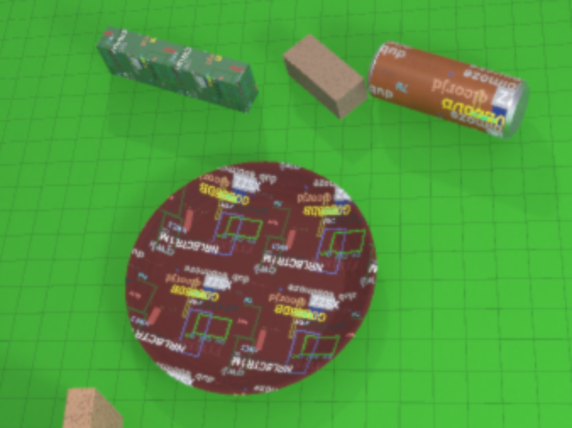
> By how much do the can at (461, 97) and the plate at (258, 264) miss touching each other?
91 millimeters.
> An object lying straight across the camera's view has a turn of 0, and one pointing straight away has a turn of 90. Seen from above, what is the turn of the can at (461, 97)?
28 degrees.
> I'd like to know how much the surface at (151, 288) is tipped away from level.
33 degrees.
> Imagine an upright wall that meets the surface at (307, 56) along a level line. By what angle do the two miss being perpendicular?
0 degrees.
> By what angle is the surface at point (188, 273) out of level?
0 degrees.
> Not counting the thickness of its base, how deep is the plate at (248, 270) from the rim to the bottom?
17 millimeters.
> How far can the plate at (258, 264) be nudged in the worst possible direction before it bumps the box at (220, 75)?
66 millimeters.
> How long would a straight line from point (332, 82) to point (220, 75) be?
102 millimeters.
